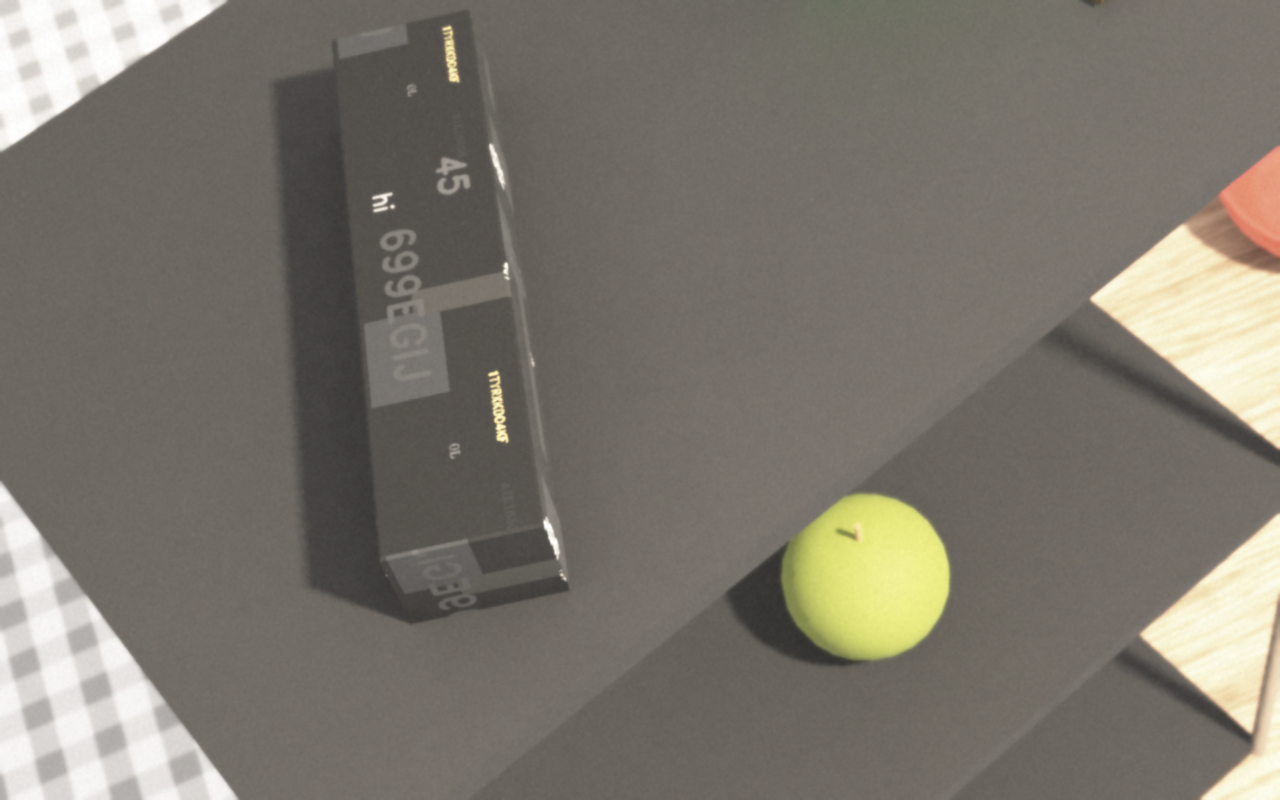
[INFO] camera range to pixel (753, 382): 59 cm
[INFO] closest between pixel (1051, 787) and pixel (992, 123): pixel (992, 123)
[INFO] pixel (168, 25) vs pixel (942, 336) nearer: pixel (942, 336)
